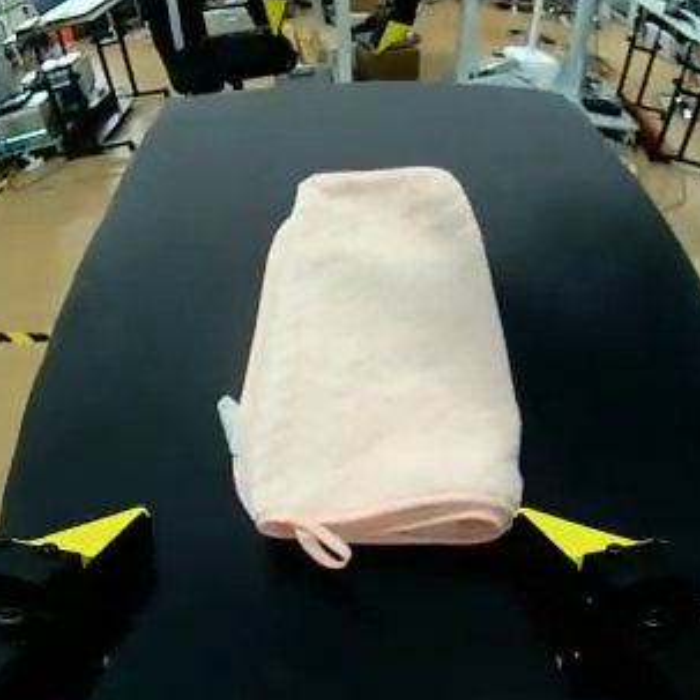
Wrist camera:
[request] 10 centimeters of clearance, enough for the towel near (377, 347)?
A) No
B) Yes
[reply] A
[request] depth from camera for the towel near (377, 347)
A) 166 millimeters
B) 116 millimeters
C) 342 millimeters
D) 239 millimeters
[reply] C
